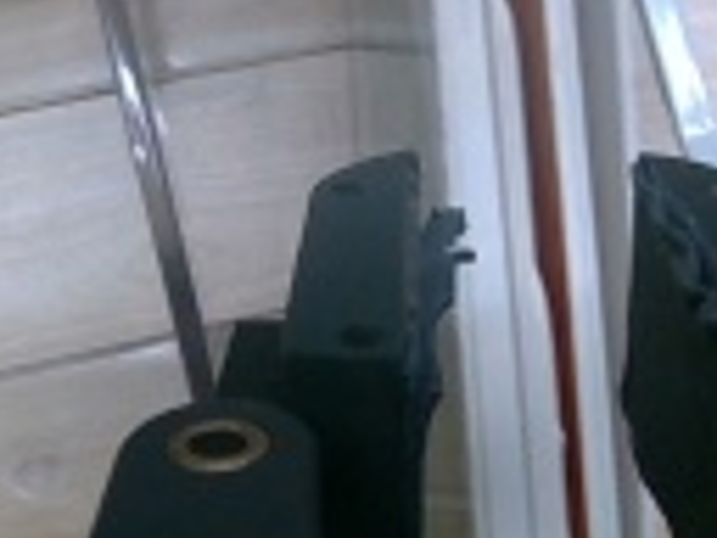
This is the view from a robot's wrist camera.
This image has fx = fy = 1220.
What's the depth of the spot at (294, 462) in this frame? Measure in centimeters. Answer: 7.4 centimeters
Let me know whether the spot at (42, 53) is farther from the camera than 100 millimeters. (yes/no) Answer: yes
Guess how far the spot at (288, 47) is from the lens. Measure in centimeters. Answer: 27.4 centimeters
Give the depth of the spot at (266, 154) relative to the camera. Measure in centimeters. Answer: 27.1 centimeters
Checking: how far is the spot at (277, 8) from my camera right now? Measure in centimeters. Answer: 27.5 centimeters
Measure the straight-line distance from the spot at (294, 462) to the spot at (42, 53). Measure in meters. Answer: 0.214 meters
